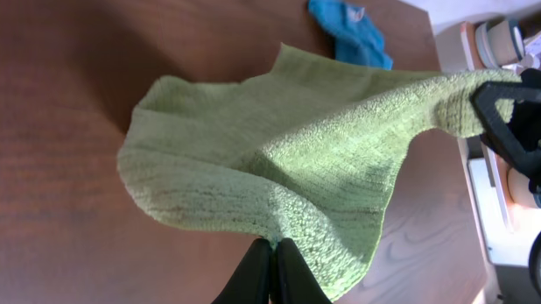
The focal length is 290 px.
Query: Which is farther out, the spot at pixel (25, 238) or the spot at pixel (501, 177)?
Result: the spot at pixel (501, 177)
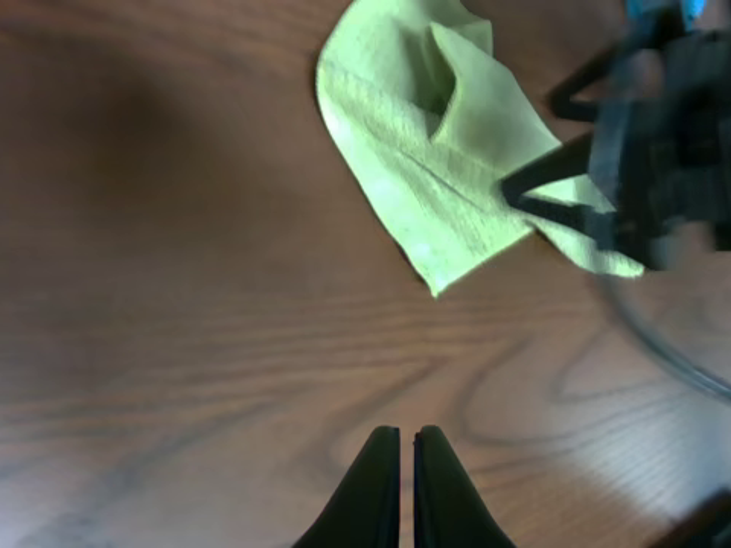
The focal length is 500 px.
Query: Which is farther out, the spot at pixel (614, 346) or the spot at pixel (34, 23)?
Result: the spot at pixel (614, 346)
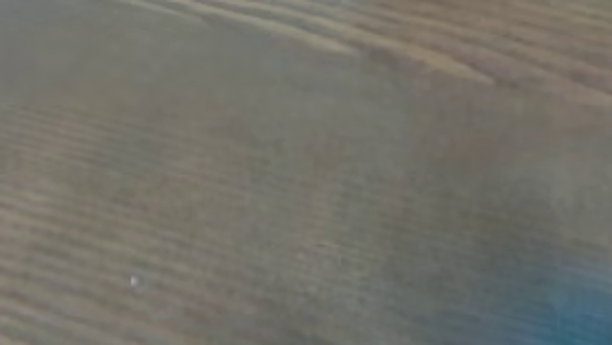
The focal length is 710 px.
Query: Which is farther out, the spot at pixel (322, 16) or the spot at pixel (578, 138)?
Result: the spot at pixel (322, 16)
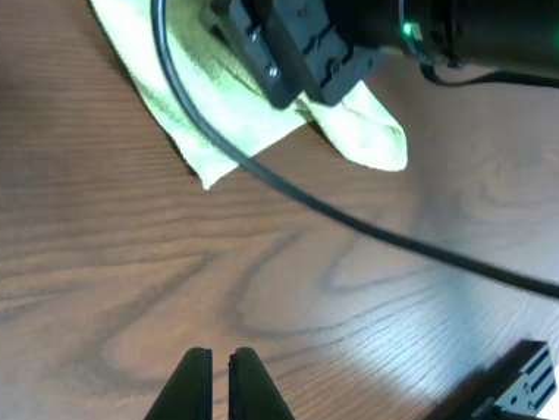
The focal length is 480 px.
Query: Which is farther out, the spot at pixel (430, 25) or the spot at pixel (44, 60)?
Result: the spot at pixel (44, 60)
